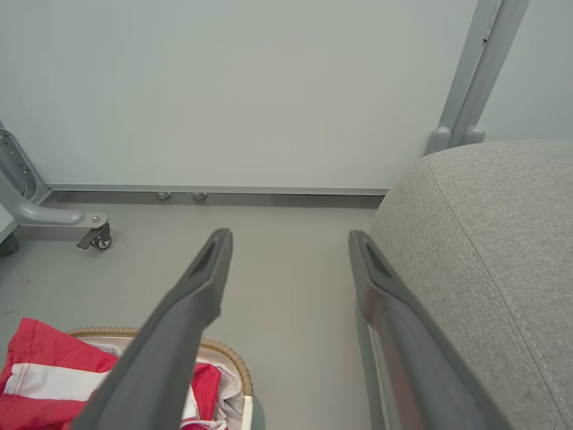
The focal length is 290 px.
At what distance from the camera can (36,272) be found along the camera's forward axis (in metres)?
0.633

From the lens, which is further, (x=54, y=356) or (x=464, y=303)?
(x=54, y=356)

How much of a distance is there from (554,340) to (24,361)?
20.24 inches

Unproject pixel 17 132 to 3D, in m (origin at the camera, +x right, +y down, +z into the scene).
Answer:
(-0.618, -0.190, 0.634)

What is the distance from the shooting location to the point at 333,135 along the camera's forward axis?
0.616 metres

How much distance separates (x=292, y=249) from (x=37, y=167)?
2.198 feet

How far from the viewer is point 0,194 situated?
0.584 m

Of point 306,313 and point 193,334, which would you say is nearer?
point 193,334

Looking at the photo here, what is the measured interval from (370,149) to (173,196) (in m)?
0.540

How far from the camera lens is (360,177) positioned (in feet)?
2.249

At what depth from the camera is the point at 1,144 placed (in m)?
0.633

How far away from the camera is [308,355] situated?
497mm

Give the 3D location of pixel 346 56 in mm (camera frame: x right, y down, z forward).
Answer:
(106, -280, 514)

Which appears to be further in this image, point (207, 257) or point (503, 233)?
point (503, 233)

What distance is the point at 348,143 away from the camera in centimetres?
62.6

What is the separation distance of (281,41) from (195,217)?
1.506 ft

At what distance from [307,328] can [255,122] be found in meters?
0.418

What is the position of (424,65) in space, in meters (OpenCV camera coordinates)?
(0.245, -0.265, 0.520)

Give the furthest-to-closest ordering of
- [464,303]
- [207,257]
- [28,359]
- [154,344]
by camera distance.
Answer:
[28,359] > [464,303] > [207,257] > [154,344]

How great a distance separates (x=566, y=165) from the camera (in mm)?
281

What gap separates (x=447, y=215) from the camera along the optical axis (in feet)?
0.917

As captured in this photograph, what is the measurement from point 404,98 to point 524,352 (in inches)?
19.39

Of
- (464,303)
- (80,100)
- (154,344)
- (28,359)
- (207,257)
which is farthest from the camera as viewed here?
(80,100)
